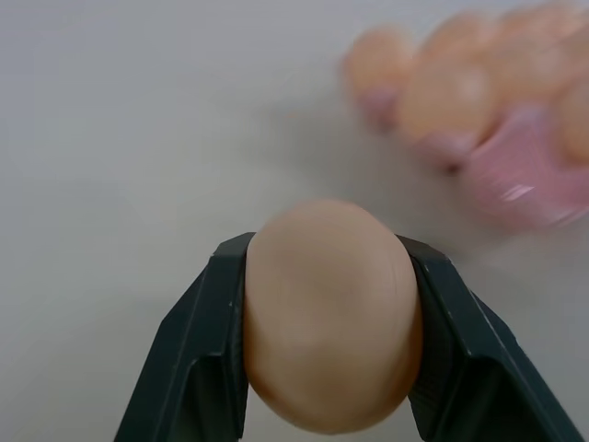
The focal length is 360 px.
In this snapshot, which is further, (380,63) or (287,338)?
(380,63)

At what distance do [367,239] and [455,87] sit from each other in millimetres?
102

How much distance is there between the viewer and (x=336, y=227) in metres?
0.075

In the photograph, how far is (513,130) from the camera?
0.463 ft

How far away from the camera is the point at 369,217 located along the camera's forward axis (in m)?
0.080

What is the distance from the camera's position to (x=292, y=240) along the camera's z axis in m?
0.074

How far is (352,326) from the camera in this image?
2.53 inches

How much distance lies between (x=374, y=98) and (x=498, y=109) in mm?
52

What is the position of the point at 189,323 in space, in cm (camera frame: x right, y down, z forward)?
(-1.8, 1.7, 6.2)

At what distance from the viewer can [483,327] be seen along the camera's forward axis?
61mm

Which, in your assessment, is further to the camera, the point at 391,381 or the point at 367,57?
the point at 367,57

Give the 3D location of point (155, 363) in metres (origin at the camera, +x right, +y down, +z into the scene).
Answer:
(-0.023, 0.023, 0.059)

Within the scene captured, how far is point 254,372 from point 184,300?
0.062 feet

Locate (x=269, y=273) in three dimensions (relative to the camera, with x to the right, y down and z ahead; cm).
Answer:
(-0.5, 1.0, 7.1)

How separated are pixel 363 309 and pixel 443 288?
0.051 feet

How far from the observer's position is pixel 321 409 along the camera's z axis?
64 millimetres

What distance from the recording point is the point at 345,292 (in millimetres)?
66

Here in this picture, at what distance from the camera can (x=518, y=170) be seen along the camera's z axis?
0.461 ft

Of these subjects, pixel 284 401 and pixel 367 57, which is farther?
pixel 367 57

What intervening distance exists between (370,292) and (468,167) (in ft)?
0.356
